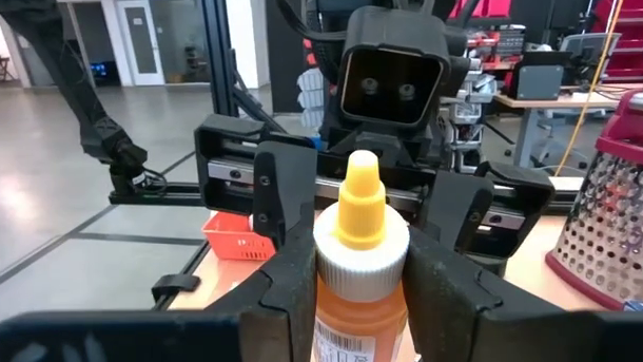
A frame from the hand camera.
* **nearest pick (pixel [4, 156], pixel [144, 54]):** pixel [4, 156]
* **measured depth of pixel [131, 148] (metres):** 0.689
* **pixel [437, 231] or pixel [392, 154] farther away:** pixel [392, 154]
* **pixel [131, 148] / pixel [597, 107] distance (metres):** 2.406
